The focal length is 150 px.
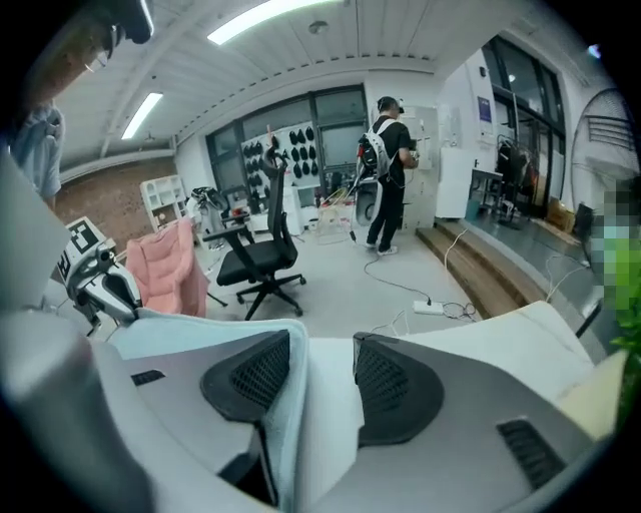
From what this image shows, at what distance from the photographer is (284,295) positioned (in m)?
1.135

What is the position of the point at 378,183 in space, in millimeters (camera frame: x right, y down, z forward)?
(506, -677, 1224)

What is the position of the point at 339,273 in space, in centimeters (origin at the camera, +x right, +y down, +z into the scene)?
(17.8, 13.8, 152.8)

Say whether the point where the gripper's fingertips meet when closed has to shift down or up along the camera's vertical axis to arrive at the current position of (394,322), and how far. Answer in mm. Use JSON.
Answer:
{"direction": "down", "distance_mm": 376}

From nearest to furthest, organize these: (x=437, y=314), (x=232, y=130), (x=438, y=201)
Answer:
(x=437, y=314), (x=438, y=201), (x=232, y=130)

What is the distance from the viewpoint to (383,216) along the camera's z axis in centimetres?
152.2

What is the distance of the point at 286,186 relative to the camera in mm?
2374

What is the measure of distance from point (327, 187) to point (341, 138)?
942mm

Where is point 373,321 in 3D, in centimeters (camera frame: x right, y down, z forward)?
(35.8, 42.9, 98.0)

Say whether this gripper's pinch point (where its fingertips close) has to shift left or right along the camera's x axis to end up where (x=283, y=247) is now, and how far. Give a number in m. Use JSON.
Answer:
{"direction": "left", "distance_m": 0.246}

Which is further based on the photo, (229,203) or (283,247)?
(229,203)

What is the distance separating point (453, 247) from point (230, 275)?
85.88 inches

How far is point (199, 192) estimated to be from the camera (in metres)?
2.092

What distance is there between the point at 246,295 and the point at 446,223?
2.733 metres

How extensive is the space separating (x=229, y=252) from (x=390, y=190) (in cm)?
154.8

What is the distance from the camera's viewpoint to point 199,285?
2.938 ft

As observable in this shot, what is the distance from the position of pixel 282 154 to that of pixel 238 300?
9.164ft

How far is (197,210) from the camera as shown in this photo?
215.9 centimetres

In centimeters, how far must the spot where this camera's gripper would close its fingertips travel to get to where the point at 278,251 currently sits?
97.6

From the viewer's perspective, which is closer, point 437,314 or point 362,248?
point 437,314

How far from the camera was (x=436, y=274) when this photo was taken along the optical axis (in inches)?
49.50

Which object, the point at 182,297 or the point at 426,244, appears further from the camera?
the point at 426,244

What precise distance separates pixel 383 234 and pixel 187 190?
4.310 metres

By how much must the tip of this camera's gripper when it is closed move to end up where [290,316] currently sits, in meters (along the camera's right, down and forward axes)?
(-0.227, 0.381, 0.999)

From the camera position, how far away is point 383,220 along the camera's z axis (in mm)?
1571

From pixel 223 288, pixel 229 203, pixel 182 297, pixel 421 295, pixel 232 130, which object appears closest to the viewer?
pixel 182 297

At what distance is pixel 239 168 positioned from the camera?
9.285 feet
